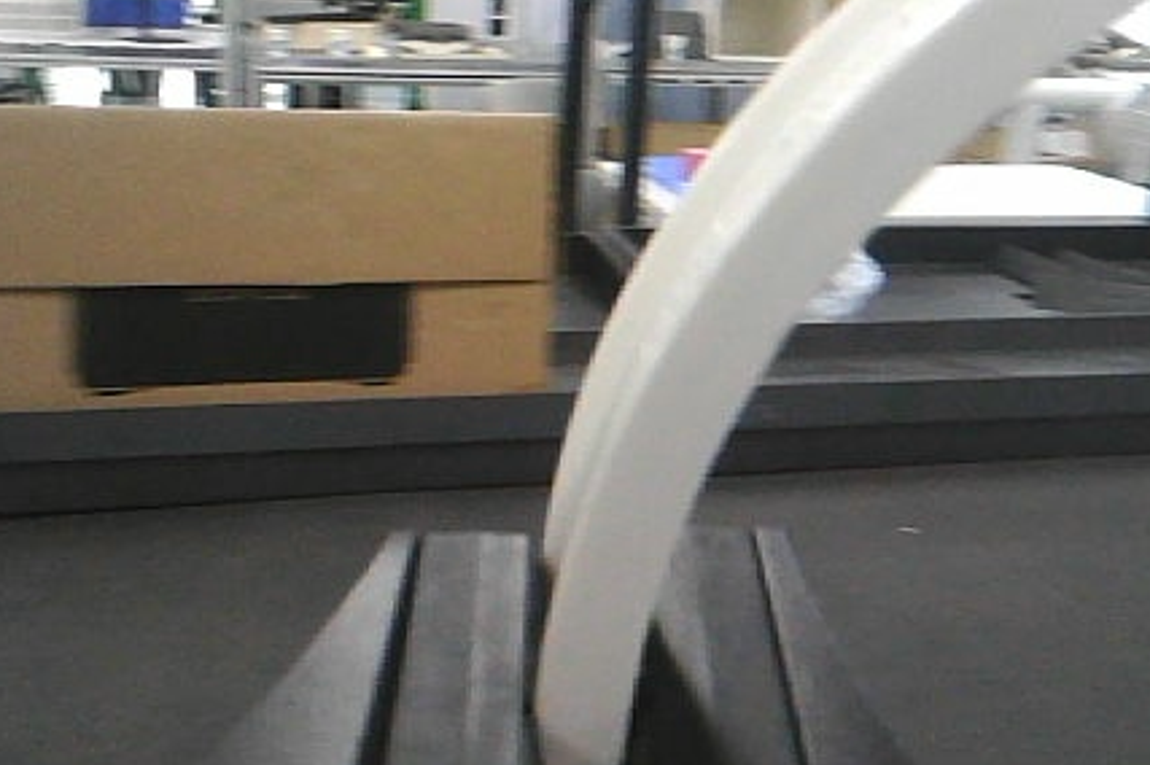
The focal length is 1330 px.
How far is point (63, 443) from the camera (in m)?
0.92
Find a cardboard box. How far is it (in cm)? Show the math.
Position in the image: (90, 257)
Opposite edges: (223, 111), (223, 400)
Span in the image = 400 - 111 = 289 px
Physical span ~ 20.7 cm
Depth = focal length * physical span / span in the image = 1330 * 20.7 / 289 = 95.3 cm
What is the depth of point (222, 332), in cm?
95.5
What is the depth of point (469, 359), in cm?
100.6
